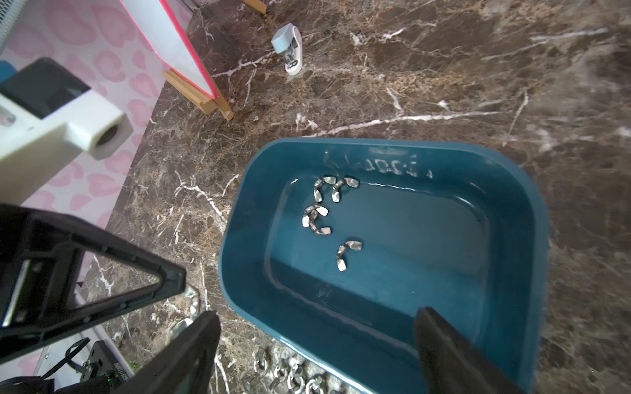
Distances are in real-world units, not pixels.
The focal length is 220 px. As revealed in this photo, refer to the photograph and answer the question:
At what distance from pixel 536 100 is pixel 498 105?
0.026m

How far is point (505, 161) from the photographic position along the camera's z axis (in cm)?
13.7

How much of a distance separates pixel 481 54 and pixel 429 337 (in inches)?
10.41

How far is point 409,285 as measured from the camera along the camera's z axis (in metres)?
0.200

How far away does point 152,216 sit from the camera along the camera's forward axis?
433mm

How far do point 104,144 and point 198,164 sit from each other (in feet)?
0.923

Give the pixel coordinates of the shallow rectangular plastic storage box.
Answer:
(375, 143)

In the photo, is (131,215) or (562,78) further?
(131,215)

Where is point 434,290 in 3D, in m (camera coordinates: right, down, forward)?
(0.105, 0.075, 0.190)

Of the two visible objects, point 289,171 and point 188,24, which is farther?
point 188,24

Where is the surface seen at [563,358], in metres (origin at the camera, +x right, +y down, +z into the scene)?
(0.171, 0.102, 0.150)

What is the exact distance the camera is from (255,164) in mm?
245

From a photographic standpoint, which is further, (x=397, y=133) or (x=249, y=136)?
(x=249, y=136)

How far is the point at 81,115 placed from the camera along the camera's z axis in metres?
0.122

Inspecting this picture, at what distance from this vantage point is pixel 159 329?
343mm

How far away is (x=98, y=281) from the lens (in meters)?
0.466

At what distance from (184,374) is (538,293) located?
0.169 m

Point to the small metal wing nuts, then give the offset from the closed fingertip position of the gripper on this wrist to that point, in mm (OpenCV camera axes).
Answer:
(316,192), offset (4, -56, 167)

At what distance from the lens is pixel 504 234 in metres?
0.170
